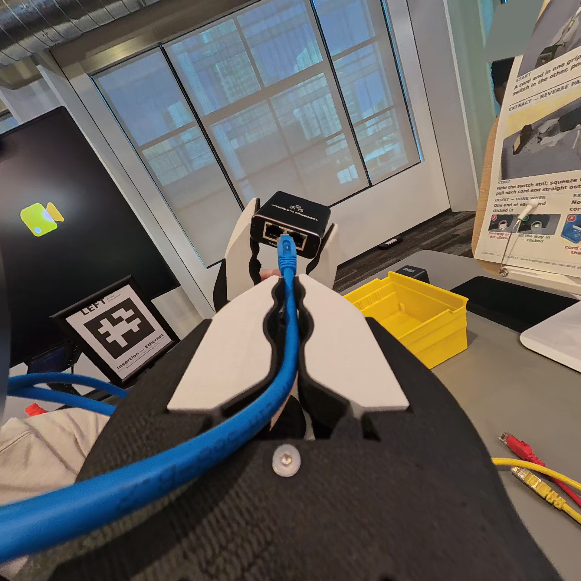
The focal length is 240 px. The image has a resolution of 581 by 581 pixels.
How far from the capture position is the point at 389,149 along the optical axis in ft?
9.70

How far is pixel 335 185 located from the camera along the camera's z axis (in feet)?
9.72

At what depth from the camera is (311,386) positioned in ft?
0.23

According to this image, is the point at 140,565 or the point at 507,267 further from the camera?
the point at 507,267

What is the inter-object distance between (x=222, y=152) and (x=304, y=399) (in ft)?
10.11

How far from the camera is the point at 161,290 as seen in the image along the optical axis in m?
1.41

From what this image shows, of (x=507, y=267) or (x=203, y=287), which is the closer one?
(x=507, y=267)

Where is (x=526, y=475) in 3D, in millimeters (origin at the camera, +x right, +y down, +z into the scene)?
(239, 188, 247)

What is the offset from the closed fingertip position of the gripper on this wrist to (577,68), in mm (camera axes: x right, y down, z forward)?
(299, -223, 107)

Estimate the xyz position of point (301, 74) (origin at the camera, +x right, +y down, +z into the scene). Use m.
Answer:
(0.117, -2.291, 2.583)

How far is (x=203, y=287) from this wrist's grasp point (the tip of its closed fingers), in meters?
2.95

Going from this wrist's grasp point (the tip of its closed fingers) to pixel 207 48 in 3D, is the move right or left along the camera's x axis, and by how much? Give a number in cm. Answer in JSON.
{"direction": "left", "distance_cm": 80.8}

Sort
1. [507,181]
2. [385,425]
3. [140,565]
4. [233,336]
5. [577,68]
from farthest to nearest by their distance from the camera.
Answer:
1. [507,181]
2. [577,68]
3. [233,336]
4. [385,425]
5. [140,565]

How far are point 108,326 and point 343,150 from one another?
9.783 ft

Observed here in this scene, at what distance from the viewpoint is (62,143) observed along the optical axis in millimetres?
1152

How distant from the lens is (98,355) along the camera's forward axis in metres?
0.79

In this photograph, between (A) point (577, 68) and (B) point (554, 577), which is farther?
(A) point (577, 68)

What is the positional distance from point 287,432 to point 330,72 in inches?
135.39

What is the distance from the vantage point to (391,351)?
81 millimetres

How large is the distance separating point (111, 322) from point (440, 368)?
94.5 cm

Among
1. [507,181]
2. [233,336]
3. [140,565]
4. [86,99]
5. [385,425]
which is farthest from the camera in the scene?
[86,99]

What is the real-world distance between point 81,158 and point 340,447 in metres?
1.67

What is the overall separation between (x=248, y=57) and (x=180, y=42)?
25.15 inches

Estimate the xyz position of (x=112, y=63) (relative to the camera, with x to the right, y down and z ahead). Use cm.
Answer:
(-163.0, -207.8, 223.1)

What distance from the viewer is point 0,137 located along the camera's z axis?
3.623ft

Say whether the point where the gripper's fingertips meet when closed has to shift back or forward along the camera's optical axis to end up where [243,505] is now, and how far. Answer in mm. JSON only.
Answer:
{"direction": "back", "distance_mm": 101}

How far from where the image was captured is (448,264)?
0.69 m
